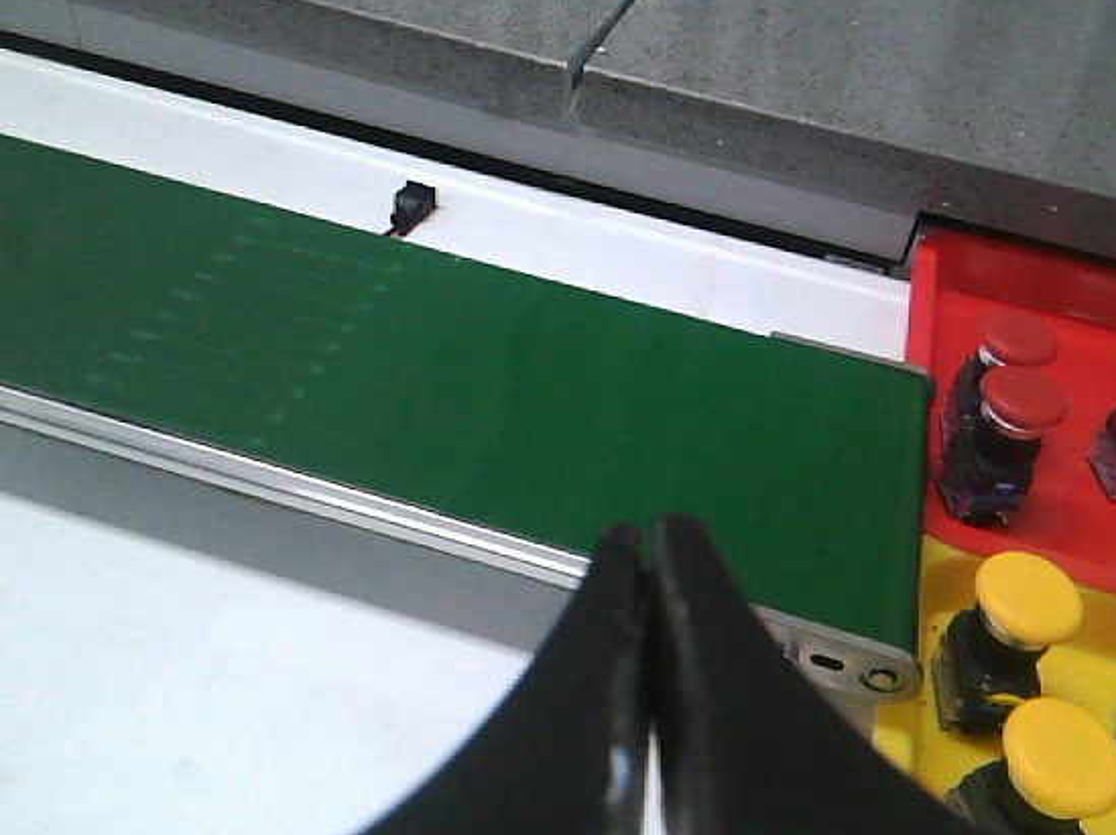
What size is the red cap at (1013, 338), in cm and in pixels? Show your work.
Real size ≈ 3.6 cm
Opposite edges: (980, 338), (1056, 338)
Size in pixels = 1056 − 980 = 76 px
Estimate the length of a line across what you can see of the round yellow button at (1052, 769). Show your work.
Real size ≈ 3.5 cm
Opposite edges: (1024, 798), (1099, 723)
Size in pixels = √((1099 − 1024)² + (798 − 723)²) = 106 px
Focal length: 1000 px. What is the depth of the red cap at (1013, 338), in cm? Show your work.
Depth = focal length × real size ÷ size in pixels = 1000 × 3.6 ÷ 76 = 47.4 cm
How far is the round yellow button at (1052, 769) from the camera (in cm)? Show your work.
Depth = focal length × real size ÷ size in pixels = 1000 × 3.5 ÷ 106 = 33.0 cm
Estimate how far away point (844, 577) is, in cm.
36.9
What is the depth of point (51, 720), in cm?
36.6
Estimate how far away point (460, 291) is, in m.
0.47
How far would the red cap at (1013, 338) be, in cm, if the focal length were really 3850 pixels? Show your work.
Depth = focal length × real size ÷ size in pixels = 3850 × 3.6 ÷ 76 = 182.4 cm
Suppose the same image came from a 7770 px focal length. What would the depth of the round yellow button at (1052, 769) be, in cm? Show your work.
Depth = focal length × real size ÷ size in pixels = 7770 × 3.5 ÷ 106 = 256.6 cm
